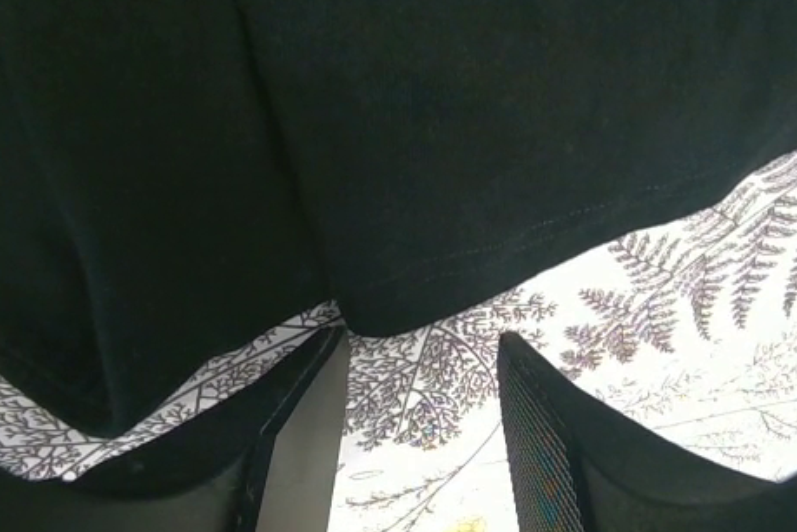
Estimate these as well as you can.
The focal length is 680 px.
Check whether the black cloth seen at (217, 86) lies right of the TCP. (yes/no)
No
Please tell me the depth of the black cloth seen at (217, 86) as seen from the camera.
~101 millimetres
